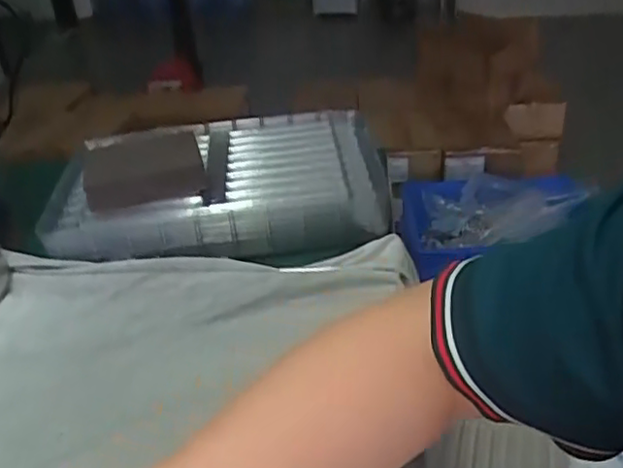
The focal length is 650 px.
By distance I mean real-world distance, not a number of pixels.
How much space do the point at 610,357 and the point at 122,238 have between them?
385 millimetres

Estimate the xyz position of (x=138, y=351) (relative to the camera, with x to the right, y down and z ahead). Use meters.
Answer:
(-0.120, 0.081, 0.449)

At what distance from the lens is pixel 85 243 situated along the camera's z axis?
0.520m

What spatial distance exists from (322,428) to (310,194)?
25.7 cm

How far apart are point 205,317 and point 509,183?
1.074 meters

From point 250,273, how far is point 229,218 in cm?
5.3

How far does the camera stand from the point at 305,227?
1.710 ft

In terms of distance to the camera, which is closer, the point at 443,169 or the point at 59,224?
the point at 59,224

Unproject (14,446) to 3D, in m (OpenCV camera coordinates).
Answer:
(-0.182, 0.130, 0.397)

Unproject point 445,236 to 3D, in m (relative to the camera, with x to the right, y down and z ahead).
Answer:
(0.287, 0.005, 1.385)

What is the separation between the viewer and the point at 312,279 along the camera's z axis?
483 mm

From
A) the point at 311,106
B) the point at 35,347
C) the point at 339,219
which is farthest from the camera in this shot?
the point at 311,106

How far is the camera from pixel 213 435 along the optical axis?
0.290 metres

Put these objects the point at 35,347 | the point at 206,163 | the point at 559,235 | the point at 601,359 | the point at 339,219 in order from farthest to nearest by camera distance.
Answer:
the point at 206,163 > the point at 339,219 > the point at 35,347 > the point at 559,235 > the point at 601,359

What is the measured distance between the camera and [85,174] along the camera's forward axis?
52.1cm

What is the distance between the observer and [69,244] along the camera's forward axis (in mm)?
521

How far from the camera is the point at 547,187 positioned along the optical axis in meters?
1.338

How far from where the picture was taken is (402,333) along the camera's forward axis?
0.998 feet

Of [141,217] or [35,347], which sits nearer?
[35,347]

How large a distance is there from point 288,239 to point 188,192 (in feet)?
0.307

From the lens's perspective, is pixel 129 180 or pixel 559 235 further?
pixel 129 180

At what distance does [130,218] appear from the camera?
0.522 meters

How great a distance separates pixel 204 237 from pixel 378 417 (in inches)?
10.25
